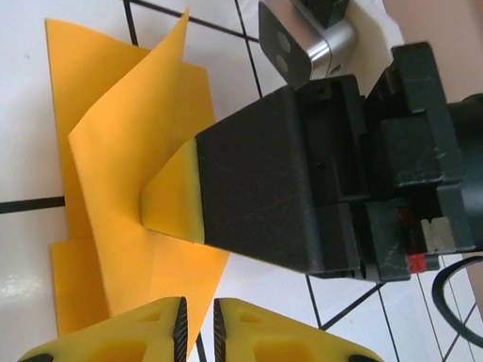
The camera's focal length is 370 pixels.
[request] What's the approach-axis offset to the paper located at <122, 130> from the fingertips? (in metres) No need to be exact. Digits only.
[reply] 0.08
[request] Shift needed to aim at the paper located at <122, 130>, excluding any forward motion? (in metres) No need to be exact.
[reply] left 0.03 and up 0.02
